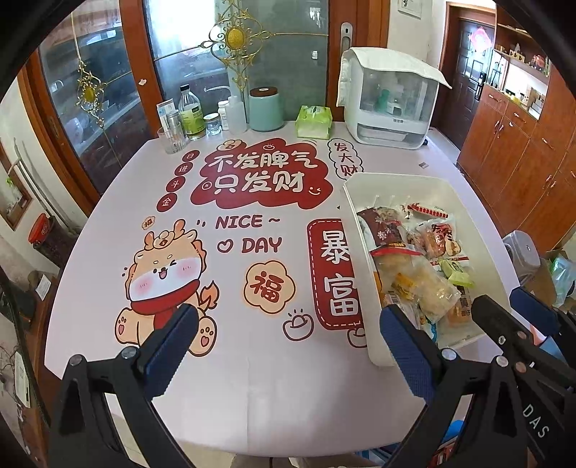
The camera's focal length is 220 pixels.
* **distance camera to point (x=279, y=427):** 0.213 metres
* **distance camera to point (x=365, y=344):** 0.275 metres
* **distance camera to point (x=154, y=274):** 0.348 metres
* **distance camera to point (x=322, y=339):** 0.284 metres
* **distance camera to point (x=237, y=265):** 0.357 metres
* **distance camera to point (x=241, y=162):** 0.529 metres
